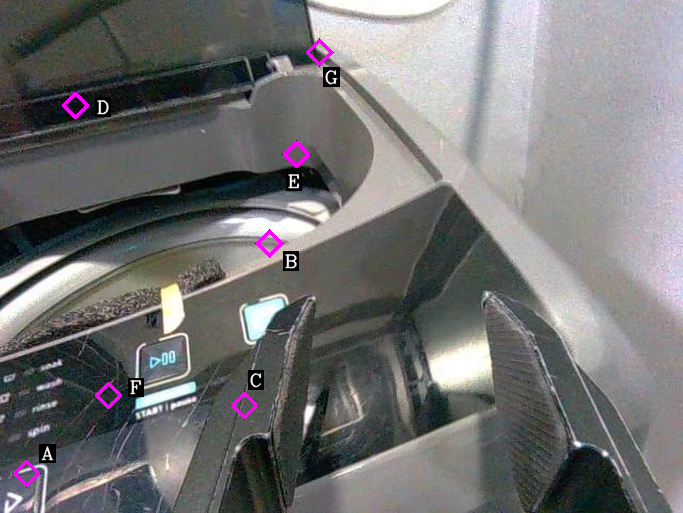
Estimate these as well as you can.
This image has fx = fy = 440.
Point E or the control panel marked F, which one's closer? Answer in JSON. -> {"estimate": "control panel marked F"}
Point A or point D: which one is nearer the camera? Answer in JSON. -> {"estimate": "point A"}
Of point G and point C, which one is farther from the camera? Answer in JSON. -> {"estimate": "point G"}
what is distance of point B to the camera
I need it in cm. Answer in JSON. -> {"estimate_cm": 45.1}
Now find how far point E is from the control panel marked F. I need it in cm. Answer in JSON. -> {"estimate_cm": 30.1}
